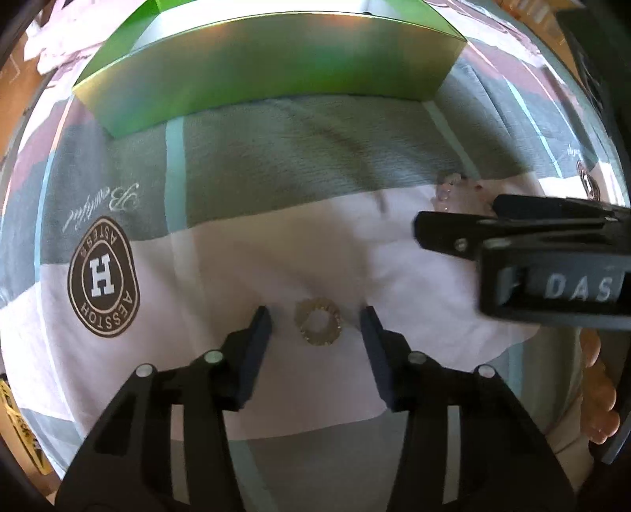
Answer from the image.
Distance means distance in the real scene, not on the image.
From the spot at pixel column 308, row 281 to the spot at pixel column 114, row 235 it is 135 mm.
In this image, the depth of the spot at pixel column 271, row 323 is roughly 121 mm.
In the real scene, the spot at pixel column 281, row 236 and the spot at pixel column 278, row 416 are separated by 103 mm, point to point.
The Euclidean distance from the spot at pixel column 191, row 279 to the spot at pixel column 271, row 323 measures 52 mm.
